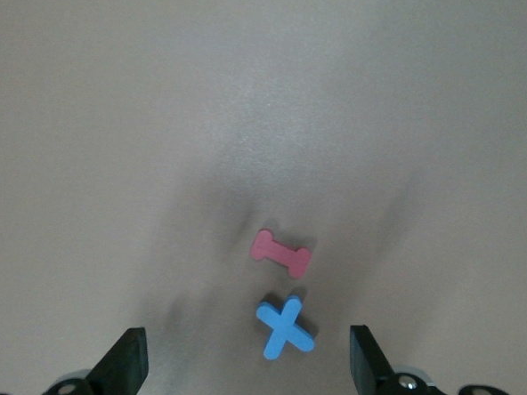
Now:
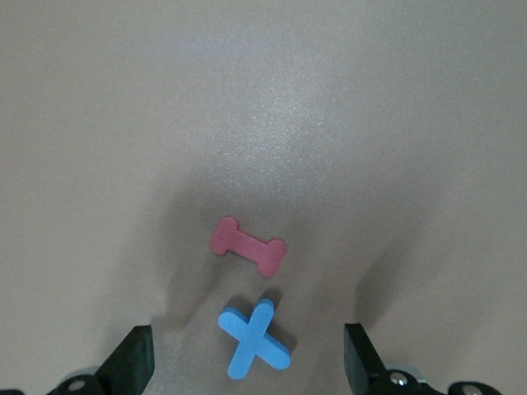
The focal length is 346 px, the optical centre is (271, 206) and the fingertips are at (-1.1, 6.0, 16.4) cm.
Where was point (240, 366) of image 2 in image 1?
[274, 349]
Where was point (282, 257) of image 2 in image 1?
[308, 262]
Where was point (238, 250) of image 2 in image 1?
[272, 257]
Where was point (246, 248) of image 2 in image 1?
[279, 255]
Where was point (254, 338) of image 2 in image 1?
[285, 327]
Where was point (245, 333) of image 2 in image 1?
[278, 323]
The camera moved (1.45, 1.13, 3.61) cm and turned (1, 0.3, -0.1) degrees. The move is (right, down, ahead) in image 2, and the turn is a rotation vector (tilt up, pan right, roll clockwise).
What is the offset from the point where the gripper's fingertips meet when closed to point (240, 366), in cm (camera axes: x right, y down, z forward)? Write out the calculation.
Same point in image 1: (274, 349)
Lens distortion: small
Corrected for the turn = (274, 349) rotated by (-1, -0.3, 0.1) degrees = (272, 356)
Parallax in x = 272 - 240 = 32 px
Pixels from centre = 272 - 271 = 1 px
Depth = (focal length * move right - pixels from centre * move ahead) / parallax = (346 * 1.45 - 1 * 3.61) / 32 = (501.7 - 3.61) / 32 = 498.09 / 32 = 15.6 cm
Right of the camera = (x - centre x) * depth / focal length = (240 - 271) * 15.6 / 346 = -1.4 cm
Down from the camera = (y - centre y) * depth / focal length = (366 - 206) * 15.6 / 346 = 7.2 cm
From the fingertips = (right, down, depth) - fingertips = (-1.4, 7.2, 15.6) - (-1.1, 6.0, 16.4) = (-0.3, 1.2, -0.8) cm
Between the fingers? maybe
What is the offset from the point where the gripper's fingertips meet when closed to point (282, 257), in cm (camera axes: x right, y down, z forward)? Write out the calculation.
Same point in image 1: (308, 262)
Lens distortion: small
Corrected for the turn = (308, 262) rotated by (-1, -0.3, 0.1) degrees = (306, 268)
Parallax in x = 306 - 282 = 24 px
Pixels from centre = 306 - 271 = 35 px
Depth = (focal length * move right - pixels from centre * move ahead) / parallax = (346 * 1.45 - 35 * 3.61) / 24 = (501.7 - 126.35) / 24 = 375.35 / 24 = 15.6 cm
Right of the camera = (x - centre x) * depth / focal length = (282 - 271) * 15.6 / 346 = 0.5 cm
Down from the camera = (y - centre y) * depth / focal length = (257 - 206) * 15.6 / 346 = 2.3 cm
From the fingertips = (right, down, depth) - fingertips = (0.5, 2.3, 15.6) - (-1.1, 6.0, 16.4) = (1.6, -3.7, -0.8) cm
Between the fingers? no
